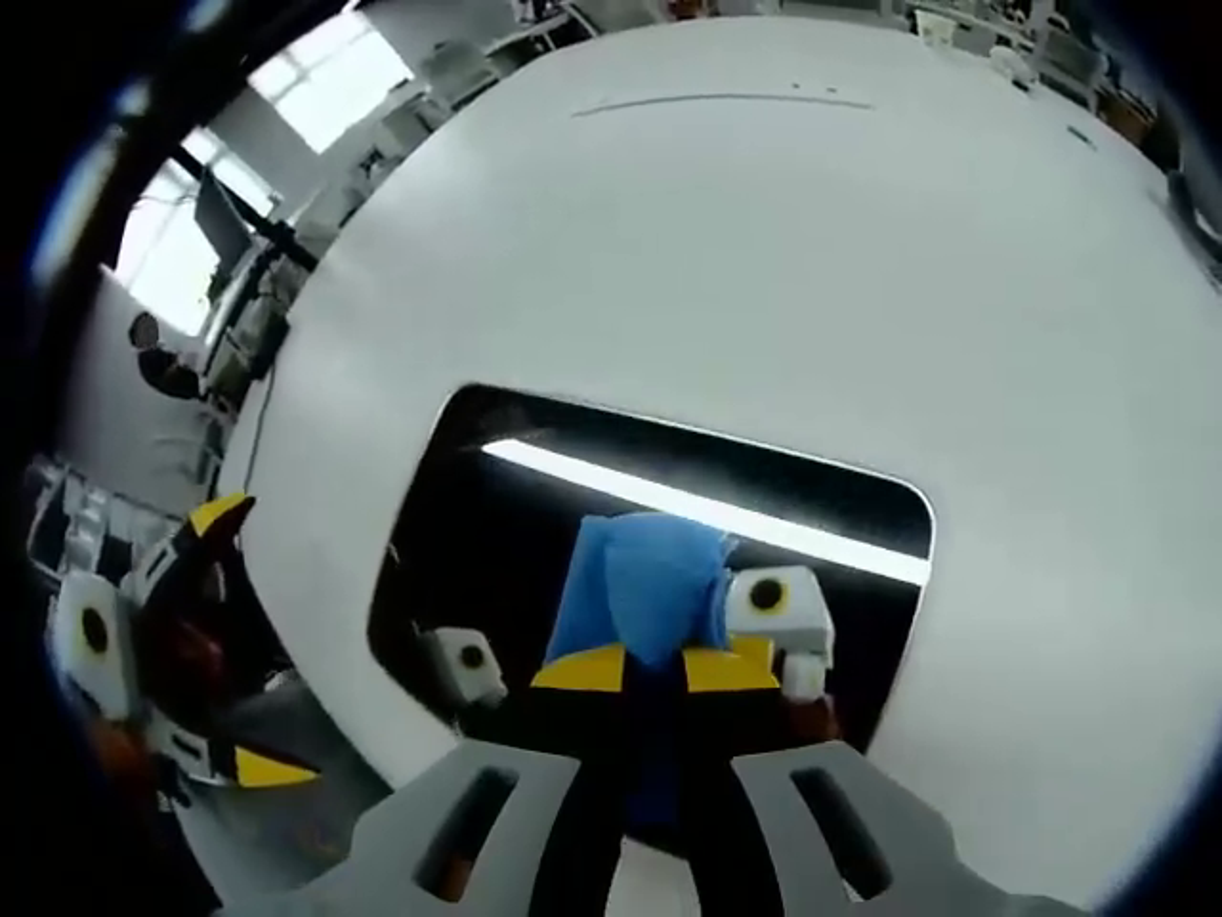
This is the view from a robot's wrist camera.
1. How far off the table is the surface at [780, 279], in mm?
Its height is 0 mm.
